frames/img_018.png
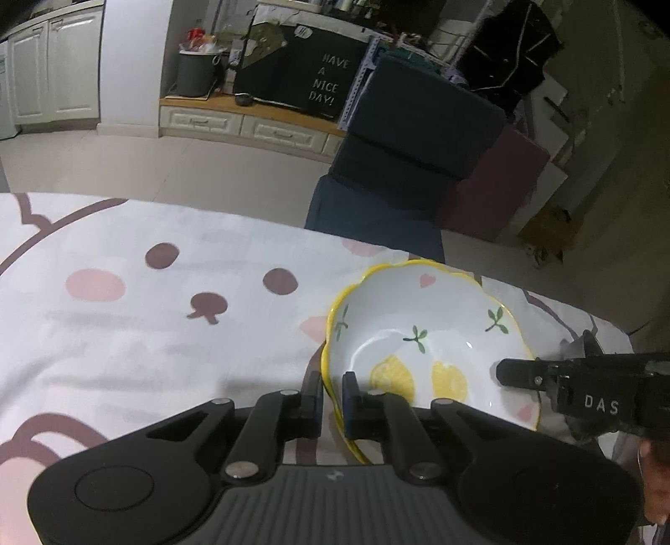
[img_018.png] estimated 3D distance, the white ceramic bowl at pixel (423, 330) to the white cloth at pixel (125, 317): 19.8 cm
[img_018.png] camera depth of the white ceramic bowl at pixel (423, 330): 21.2 cm
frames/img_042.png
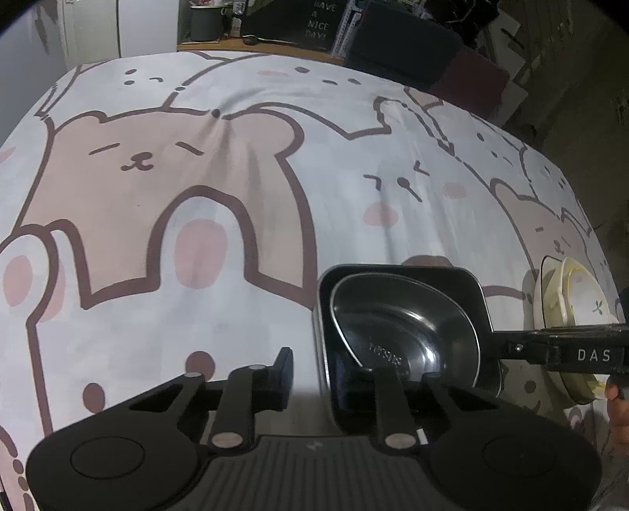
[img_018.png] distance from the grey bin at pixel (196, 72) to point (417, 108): 126.9 cm
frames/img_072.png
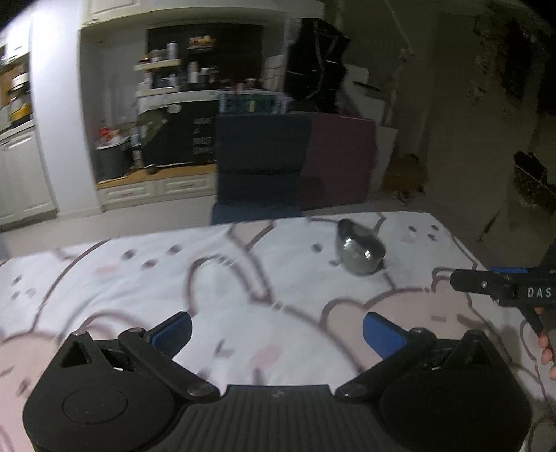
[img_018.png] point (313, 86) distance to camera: 133.8 cm
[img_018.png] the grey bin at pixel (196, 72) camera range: 116.8 cm
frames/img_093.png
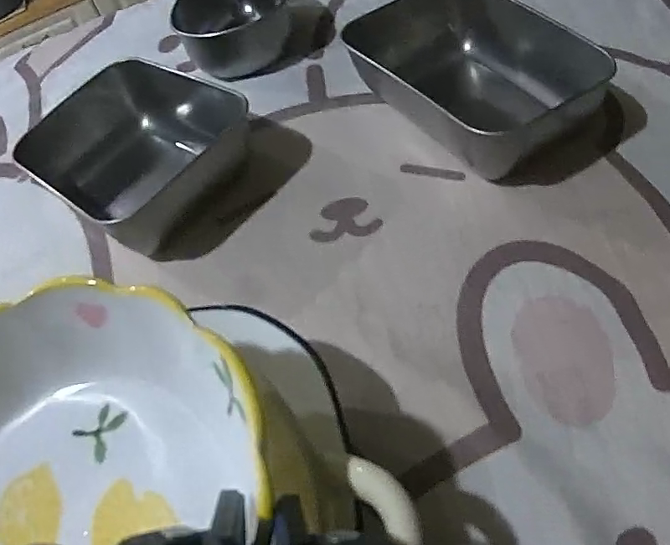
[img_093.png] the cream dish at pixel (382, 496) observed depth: 15.8 cm
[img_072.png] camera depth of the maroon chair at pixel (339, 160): 187.1 cm
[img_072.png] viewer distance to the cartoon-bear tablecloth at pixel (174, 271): 39.7 cm
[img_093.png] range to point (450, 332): 26.7 cm
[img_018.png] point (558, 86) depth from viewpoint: 108.1 cm
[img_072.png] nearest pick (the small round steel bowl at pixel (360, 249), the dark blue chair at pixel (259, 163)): The small round steel bowl
